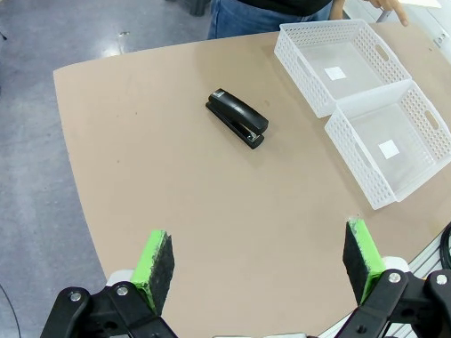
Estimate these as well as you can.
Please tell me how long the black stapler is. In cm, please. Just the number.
11.7
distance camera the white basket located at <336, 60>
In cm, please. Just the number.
75.3
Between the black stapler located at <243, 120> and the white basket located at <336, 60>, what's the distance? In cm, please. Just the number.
36.0
